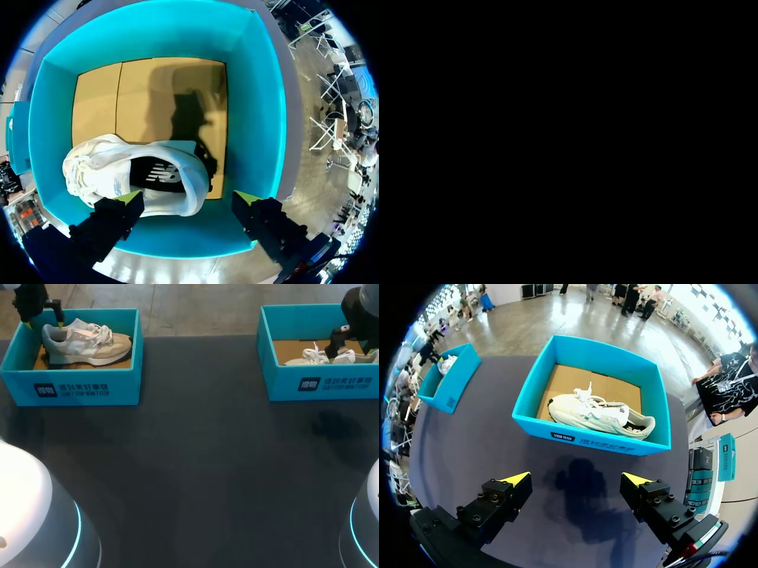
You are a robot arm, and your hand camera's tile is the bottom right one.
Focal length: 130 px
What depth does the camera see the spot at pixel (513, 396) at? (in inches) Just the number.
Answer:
15.2
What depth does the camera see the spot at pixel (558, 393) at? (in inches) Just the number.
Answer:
15.7
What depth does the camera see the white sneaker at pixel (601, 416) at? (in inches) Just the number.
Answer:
11.1
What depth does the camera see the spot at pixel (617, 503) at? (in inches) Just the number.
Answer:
12.7
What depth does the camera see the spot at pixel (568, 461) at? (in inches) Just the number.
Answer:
13.6
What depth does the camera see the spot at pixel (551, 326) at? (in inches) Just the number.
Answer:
68.0
